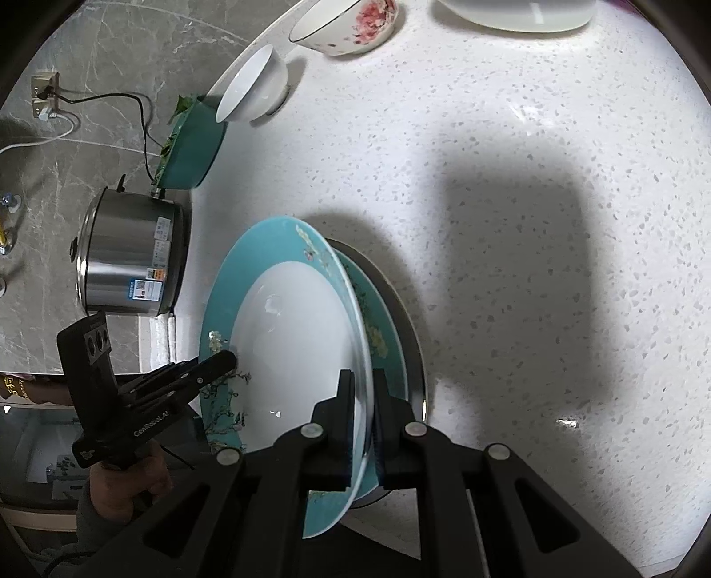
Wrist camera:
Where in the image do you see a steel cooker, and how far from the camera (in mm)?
[129, 258], 316 millimeters
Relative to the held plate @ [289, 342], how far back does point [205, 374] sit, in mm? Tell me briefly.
By about 27 millimeters.
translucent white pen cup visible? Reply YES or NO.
NO
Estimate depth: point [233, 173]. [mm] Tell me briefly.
305 millimeters or so.
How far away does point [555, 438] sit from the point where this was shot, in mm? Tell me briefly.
Somewhere near 88 millimeters.
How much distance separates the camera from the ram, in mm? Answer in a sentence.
The camera can't see the ram from here.
